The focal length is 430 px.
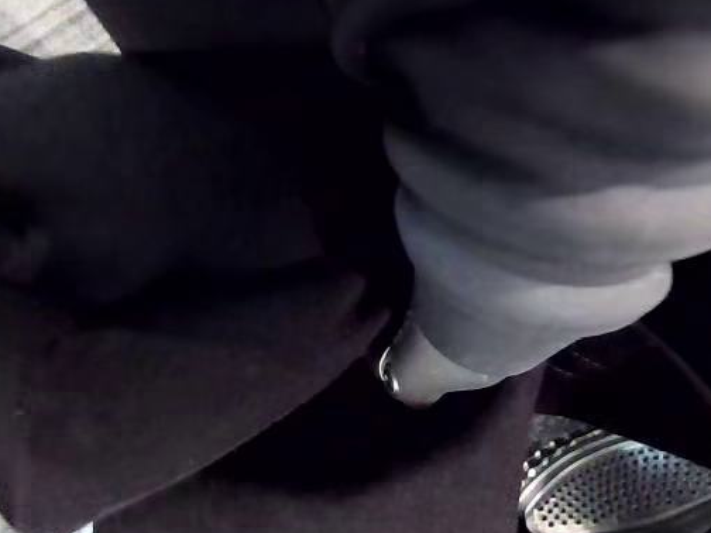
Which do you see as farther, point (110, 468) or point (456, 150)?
point (110, 468)

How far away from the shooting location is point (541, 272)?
6.5 cm

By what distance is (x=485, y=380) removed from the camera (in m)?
0.082

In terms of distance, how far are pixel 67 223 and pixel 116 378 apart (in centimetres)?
3.8

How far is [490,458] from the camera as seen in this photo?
0.097 meters

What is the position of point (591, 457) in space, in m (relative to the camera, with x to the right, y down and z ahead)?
(0.336, 0.272, 0.559)

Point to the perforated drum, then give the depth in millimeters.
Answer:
(611, 484), 541 millimeters

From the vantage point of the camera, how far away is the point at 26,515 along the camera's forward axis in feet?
0.326

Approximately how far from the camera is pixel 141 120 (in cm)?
9.6

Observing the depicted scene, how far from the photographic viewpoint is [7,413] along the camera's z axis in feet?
0.350

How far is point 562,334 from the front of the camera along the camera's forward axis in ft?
0.231

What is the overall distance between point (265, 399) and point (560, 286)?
58 mm

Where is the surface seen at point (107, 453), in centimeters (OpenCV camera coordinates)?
(-5.2, 4.0, 9.5)

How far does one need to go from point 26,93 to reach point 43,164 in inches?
0.66

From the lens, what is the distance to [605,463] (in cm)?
55.0

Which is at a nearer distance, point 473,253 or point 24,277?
point 473,253

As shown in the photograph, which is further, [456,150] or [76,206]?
[76,206]

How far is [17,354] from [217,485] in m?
0.056
